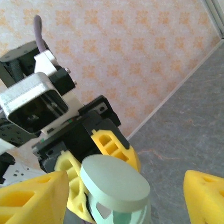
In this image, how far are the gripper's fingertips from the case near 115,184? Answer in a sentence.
That's about 1.3 in.
